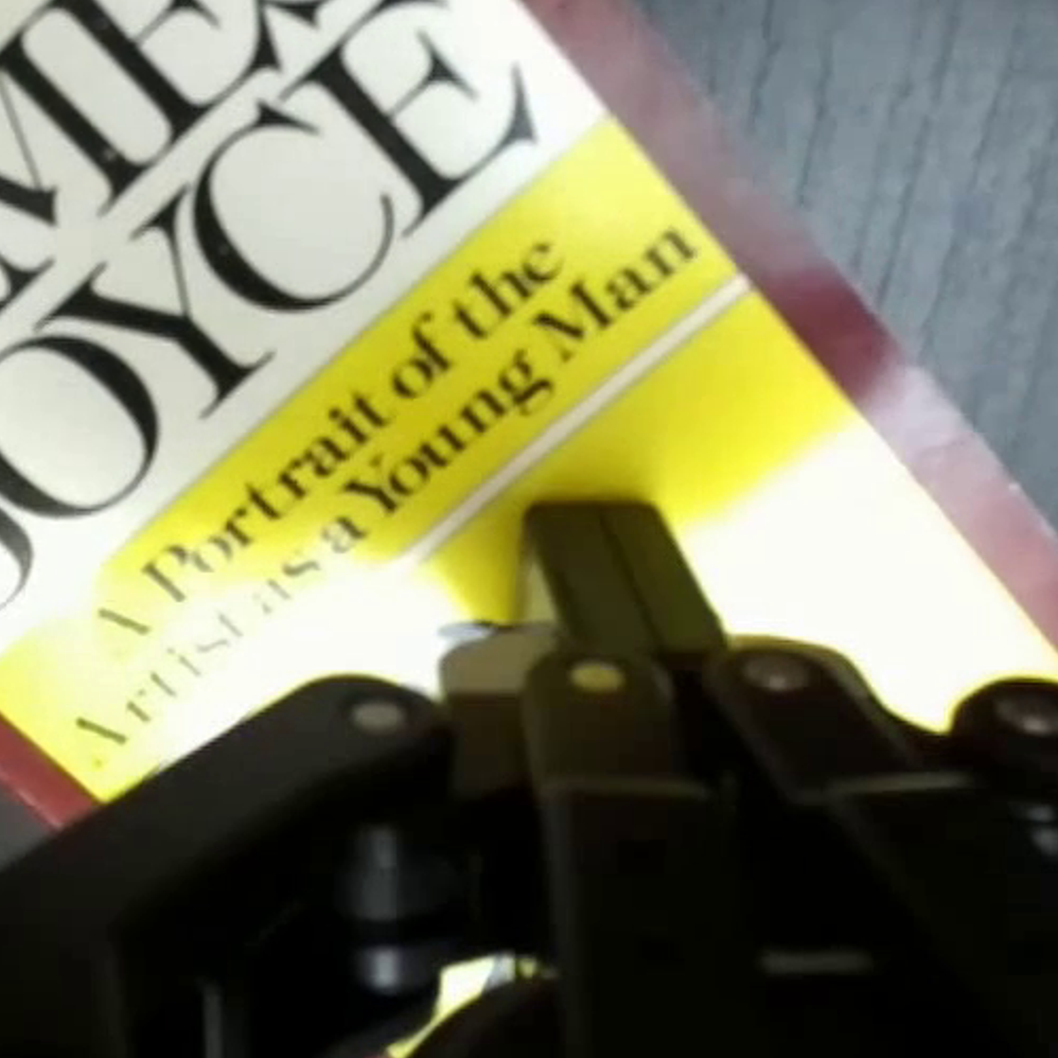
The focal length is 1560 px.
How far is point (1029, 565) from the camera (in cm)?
17.7
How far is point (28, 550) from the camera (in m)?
0.169
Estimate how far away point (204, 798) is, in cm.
11.0
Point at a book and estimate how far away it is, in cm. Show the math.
Location: (185, 244)
Edge pixels: (47, 812), (717, 121)
Apparent size = √((717 − 47)² + (812 − 121)²) = 962 px
Actual size ≈ 10.7 cm
Distance from the camera = focal length × actual size ÷ apparent size = 1560 × 10.7 ÷ 962 = 17.4 cm
